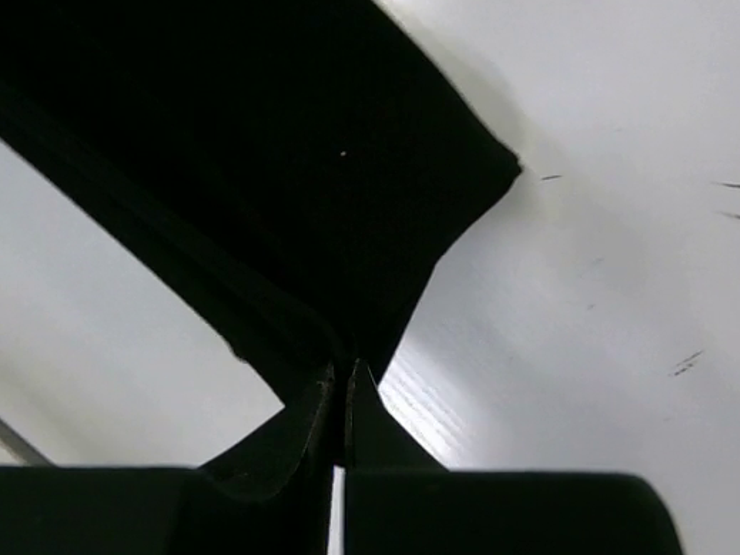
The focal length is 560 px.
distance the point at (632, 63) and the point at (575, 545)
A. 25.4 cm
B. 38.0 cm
A
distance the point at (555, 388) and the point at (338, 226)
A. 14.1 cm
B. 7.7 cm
A
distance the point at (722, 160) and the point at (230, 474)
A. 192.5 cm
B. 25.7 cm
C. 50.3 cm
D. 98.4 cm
B
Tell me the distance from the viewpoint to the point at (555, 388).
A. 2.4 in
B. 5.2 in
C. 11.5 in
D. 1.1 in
C
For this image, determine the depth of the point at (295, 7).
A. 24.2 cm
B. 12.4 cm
A
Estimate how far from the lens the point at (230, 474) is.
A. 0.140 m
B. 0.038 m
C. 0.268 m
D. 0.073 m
D
